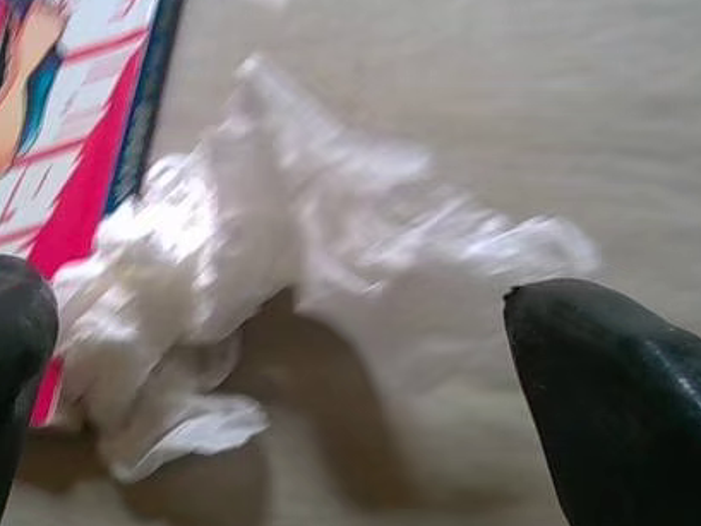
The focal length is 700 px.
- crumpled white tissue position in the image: (x=240, y=281)
